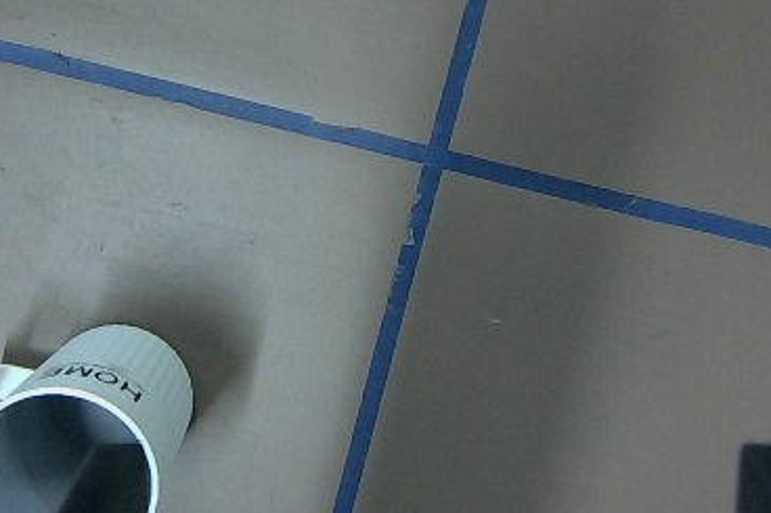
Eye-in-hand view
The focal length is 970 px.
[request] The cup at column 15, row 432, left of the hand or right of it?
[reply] Left, as far as I can tell.
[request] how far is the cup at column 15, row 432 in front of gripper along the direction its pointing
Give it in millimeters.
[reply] Around 279 mm forward.
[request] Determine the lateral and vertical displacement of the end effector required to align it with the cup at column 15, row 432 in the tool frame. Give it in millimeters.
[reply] Move 175 mm left and 120 mm down.
